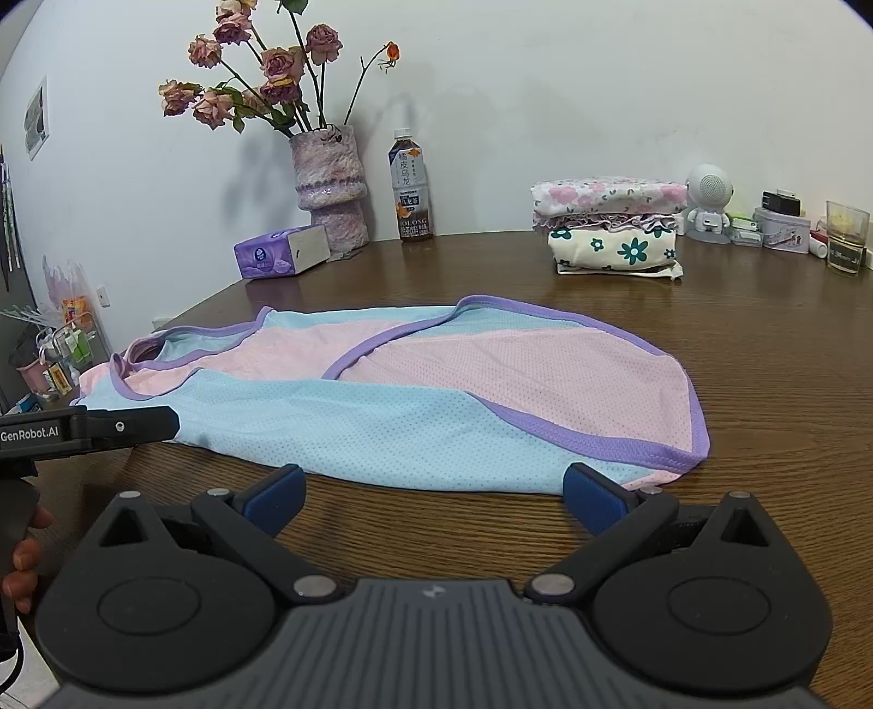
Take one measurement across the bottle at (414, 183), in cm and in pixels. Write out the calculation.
True size ≈ 6.2 cm
Edge pixels: (392, 187), (428, 182)
Size in pixels = √((428 − 392)² + (187 − 182)²) = 36 px
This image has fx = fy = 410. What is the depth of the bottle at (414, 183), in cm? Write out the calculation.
Distance = focal length × true size / size in pixels = 410 × 6.2 / 36 = 70.6 cm
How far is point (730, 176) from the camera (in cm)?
52.3
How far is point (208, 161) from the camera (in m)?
0.82
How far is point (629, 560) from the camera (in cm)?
6.3
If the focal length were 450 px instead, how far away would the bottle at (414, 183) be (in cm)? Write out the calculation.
Distance = focal length × true size / size in pixels = 450 × 6.2 / 36 = 77.5 cm
